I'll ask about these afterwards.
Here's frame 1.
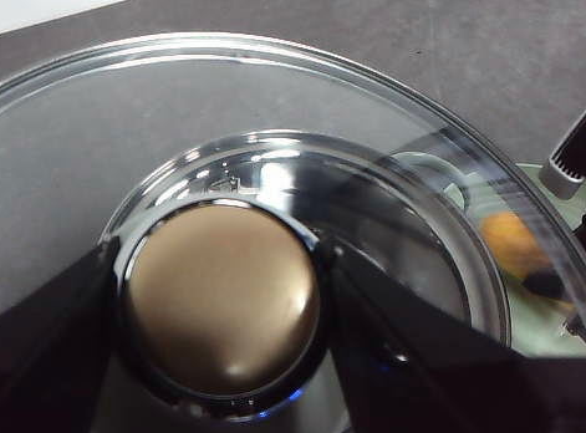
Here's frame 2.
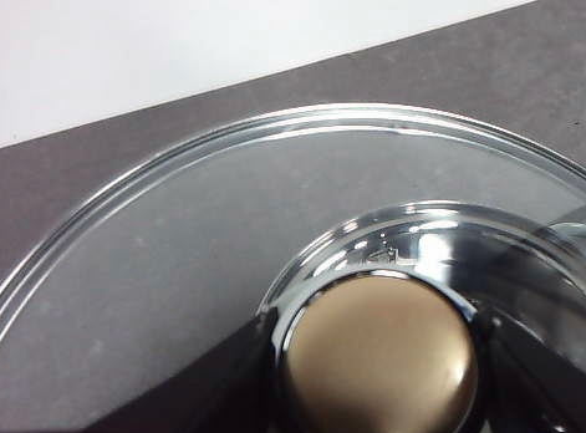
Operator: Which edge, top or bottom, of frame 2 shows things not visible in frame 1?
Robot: top
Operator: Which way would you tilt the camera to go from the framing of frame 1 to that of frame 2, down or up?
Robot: up
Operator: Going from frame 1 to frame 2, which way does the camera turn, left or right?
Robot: left
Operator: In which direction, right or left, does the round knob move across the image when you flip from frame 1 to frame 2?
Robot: right
